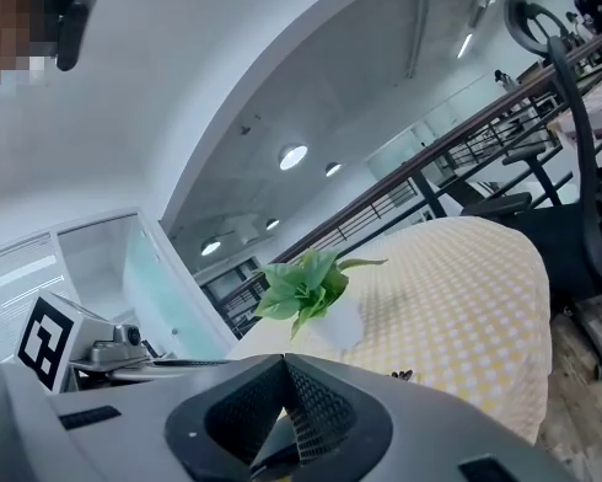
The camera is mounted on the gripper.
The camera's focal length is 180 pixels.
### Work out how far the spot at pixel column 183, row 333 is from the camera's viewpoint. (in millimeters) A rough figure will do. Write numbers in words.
One thousand eight hundred fifty-nine millimetres

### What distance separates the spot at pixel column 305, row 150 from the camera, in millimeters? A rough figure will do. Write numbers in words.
Two thousand eight hundred thirteen millimetres

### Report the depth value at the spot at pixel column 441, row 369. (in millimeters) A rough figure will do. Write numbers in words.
One hundred fifty-five millimetres

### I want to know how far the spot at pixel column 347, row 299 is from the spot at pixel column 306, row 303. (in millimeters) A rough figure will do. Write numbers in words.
Seventy millimetres

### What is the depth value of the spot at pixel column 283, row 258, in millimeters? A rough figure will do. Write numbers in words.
One thousand three hundred seventy-seven millimetres

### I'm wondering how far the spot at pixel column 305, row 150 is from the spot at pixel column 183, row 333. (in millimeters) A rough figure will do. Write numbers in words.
Three thousand one hundred twenty-three millimetres

